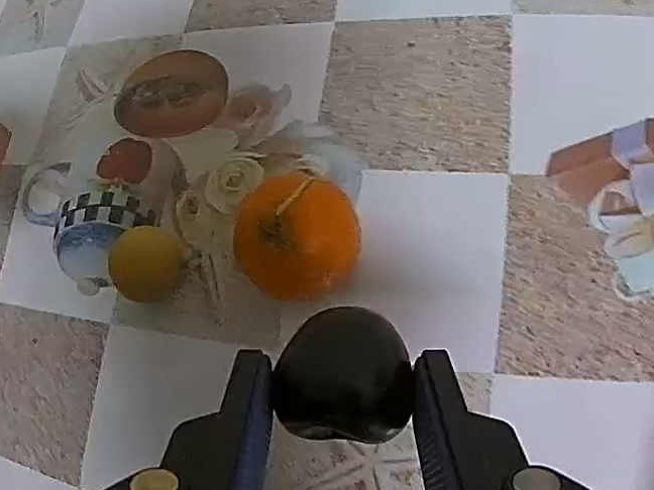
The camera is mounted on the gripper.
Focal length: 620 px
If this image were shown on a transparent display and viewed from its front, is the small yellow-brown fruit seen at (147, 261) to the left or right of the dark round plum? left
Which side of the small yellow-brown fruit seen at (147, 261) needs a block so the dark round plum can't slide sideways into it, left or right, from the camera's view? right
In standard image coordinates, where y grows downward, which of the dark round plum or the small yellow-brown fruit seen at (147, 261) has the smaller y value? the small yellow-brown fruit
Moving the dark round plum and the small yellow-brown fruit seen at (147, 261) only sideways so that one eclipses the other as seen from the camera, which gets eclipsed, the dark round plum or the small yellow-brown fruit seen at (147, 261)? the small yellow-brown fruit
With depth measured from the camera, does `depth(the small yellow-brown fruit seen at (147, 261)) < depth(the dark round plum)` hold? no
